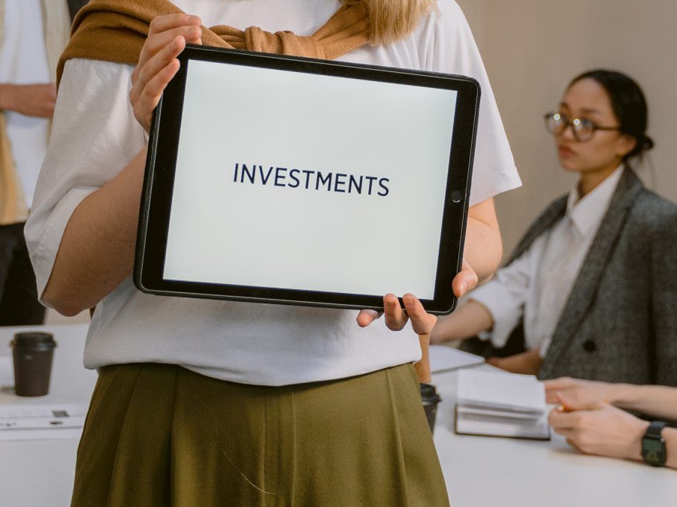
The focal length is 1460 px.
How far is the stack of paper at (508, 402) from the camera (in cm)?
233.2
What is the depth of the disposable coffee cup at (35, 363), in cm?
236.9
